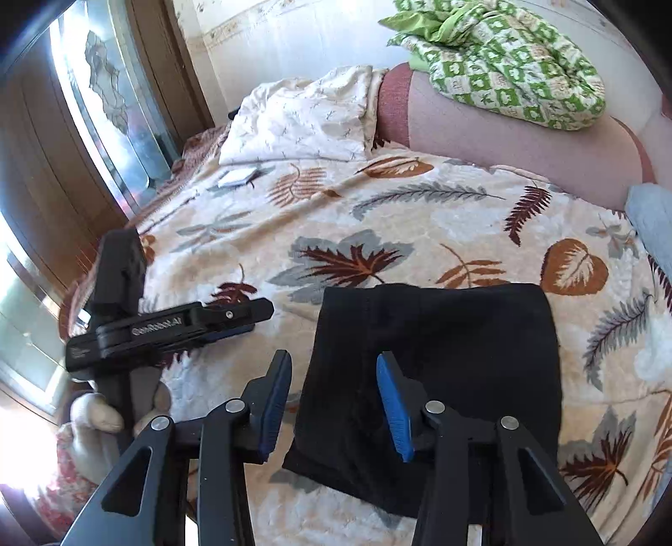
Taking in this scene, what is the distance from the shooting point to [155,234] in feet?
1.363

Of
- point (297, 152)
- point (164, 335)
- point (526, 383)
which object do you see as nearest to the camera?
point (164, 335)

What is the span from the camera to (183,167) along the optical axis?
0.628m

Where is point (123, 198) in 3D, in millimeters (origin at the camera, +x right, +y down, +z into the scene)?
(-834, -367, 733)

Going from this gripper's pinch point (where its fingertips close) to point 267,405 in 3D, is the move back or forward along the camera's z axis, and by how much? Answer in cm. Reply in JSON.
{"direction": "back", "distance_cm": 4.6}

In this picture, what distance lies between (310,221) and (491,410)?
13.07 inches

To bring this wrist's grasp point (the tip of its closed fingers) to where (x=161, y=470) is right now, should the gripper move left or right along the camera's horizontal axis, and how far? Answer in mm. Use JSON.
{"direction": "left", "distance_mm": 48}

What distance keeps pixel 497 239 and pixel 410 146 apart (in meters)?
0.342

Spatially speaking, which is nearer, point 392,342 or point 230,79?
point 392,342

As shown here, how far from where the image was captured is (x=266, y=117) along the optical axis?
52.2 centimetres

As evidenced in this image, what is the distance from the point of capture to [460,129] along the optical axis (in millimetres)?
425

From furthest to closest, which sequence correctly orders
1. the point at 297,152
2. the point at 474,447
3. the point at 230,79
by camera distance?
the point at 230,79
the point at 297,152
the point at 474,447

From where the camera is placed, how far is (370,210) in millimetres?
372

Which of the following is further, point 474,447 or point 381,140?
point 381,140

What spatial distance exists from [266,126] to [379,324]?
0.548 m

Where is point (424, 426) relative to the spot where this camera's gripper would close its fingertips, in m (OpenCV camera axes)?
(0.029, 0.008, -0.057)

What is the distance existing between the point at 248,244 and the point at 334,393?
0.244 metres

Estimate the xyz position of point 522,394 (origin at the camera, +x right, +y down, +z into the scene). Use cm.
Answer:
(15.3, 8.4, 15.4)

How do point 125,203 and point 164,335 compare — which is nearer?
point 164,335

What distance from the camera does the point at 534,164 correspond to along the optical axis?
37.6 centimetres

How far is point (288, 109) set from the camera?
47.9 centimetres

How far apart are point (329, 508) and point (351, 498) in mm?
20

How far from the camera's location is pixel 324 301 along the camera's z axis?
0.254 m

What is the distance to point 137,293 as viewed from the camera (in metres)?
0.180

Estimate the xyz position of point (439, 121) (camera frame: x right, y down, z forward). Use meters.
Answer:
(0.233, -0.365, 0.437)

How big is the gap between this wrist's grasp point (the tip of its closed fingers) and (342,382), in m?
0.089

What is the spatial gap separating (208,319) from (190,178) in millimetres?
633
